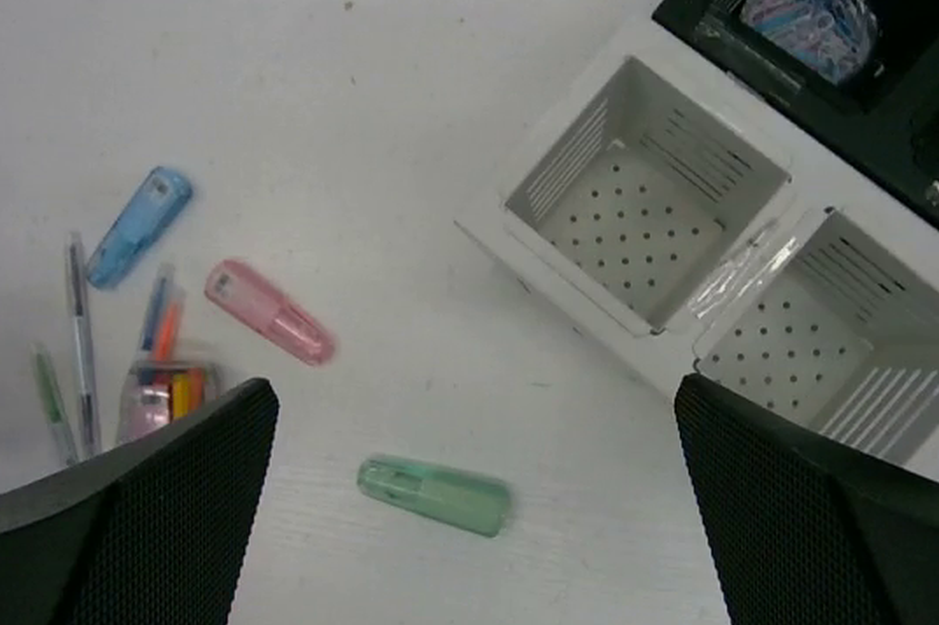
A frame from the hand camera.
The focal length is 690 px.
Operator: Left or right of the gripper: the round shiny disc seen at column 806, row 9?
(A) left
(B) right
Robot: B
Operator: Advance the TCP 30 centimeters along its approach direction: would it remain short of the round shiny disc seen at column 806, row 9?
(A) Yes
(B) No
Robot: B
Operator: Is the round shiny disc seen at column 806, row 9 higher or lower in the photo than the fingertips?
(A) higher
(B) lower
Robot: A
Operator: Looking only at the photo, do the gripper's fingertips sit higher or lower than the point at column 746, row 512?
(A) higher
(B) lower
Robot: A
